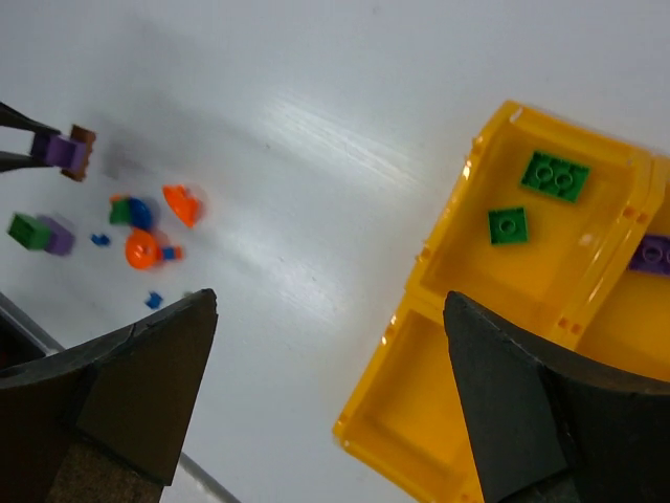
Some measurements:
As far as I can tell, the purple brick at (653, 255) is 33 centimeters from the camera.
Of the surface at (523, 110) and the surface at (446, 438), the one sitting further away is the surface at (446, 438).
Of the surface at (266, 199) and the surface at (2, 342), the one with the larger depth is the surface at (2, 342).
The scene depth at the surface at (155, 182) is 51 centimeters.
From the camera, the surface at (248, 36) is more distant than the surface at (650, 350) by 12 centimeters.
